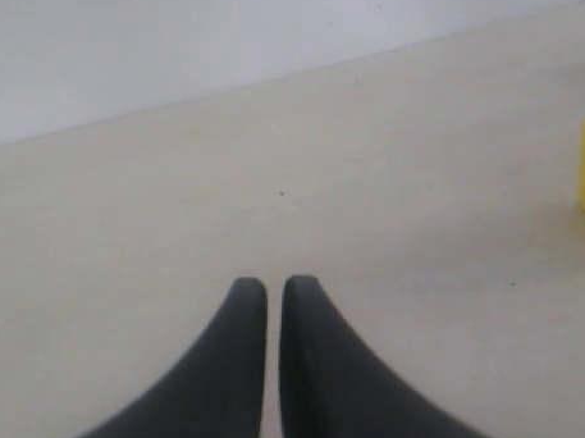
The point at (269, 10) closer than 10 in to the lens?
No
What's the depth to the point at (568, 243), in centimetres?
Approx. 38.6 cm
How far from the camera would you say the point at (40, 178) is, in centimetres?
Approx. 62.3 cm
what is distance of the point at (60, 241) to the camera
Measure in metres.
Approx. 0.518 m
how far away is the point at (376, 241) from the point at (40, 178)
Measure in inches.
Approx. 14.5 in
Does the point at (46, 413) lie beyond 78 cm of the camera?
No
